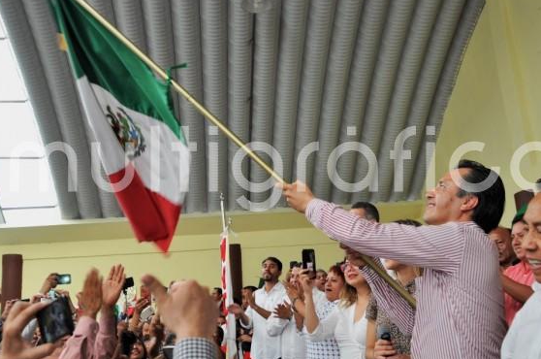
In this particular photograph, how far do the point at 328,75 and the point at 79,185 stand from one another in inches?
161

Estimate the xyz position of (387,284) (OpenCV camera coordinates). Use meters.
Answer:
(0.50, 0.45, 3.06)

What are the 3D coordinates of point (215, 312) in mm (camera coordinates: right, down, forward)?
(-126, 308, 1674)

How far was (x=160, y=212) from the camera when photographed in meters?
3.07

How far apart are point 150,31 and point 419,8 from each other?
3.28 meters

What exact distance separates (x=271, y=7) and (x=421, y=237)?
5.72m

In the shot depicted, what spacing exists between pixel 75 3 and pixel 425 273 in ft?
6.36

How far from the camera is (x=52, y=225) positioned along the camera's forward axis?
1148cm

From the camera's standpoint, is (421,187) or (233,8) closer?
(233,8)

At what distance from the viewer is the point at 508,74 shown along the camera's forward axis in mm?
7899

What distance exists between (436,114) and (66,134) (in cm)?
519

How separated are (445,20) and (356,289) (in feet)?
17.4

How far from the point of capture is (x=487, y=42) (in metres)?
8.58

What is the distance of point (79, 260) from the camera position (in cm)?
1201

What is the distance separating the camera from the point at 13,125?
11.0m

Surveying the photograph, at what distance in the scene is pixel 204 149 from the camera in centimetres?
1042

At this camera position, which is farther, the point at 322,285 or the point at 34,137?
the point at 34,137

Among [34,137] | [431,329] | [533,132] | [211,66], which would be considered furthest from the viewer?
[34,137]

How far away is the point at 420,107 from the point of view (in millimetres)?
9984

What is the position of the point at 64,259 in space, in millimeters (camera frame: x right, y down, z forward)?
(-3411, 1324, 12040)

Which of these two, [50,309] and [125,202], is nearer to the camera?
[50,309]

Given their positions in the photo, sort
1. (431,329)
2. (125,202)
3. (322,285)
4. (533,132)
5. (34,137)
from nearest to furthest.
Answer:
(431,329)
(125,202)
(322,285)
(533,132)
(34,137)

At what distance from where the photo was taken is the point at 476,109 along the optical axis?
9146 mm
